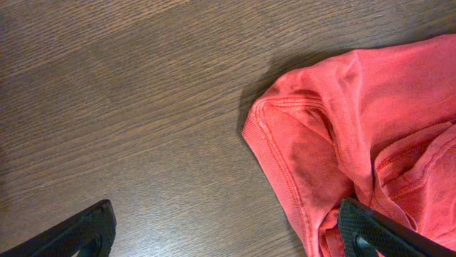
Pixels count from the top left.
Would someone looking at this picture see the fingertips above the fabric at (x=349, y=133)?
No.
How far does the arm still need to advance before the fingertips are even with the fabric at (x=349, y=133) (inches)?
4 inches.
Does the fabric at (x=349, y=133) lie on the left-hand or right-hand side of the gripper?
From what I can see, right.
